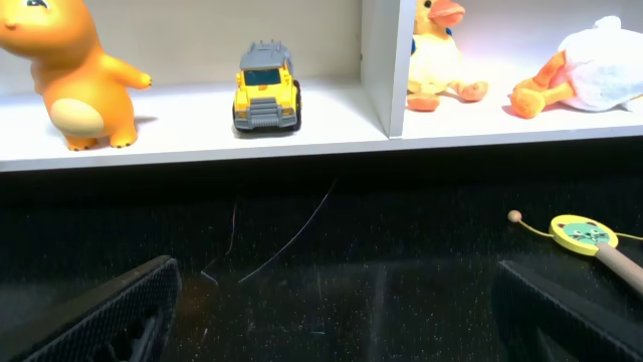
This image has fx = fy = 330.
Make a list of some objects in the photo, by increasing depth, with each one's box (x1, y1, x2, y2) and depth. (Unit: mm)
1. orange dinosaur figurine: [0, 0, 152, 151]; 272 mm
2. yellow toy truck: [232, 41, 301, 133]; 284 mm
3. white plush toy: [511, 16, 643, 118]; 292 mm
4. white shelf: [402, 68, 643, 148]; 318 mm
5. white shelf: [0, 79, 388, 172]; 343 mm
6. yellow duck plush: [407, 0, 488, 112]; 356 mm

